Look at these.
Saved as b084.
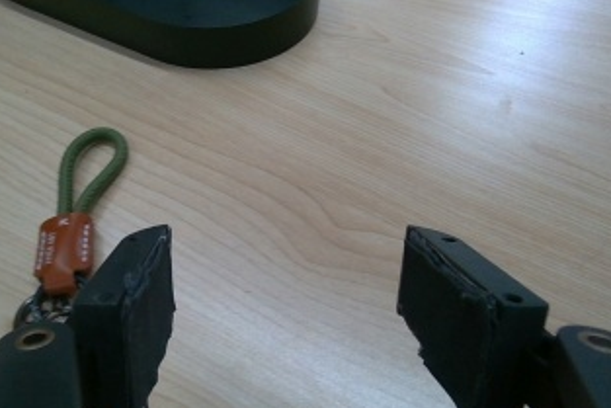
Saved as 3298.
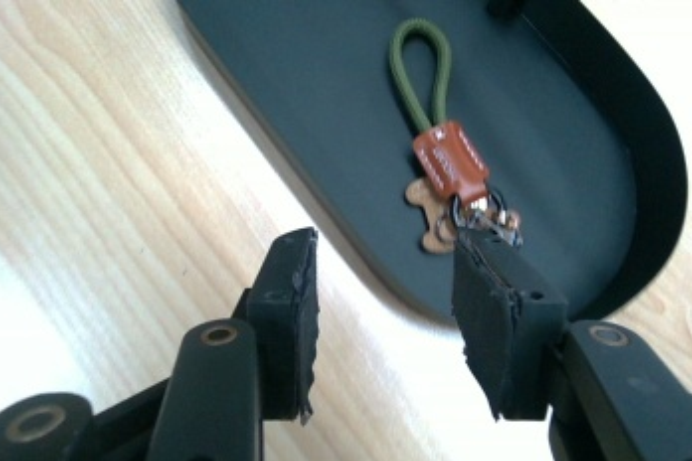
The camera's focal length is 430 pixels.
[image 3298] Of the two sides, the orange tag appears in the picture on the right.
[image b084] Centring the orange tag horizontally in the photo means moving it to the right.
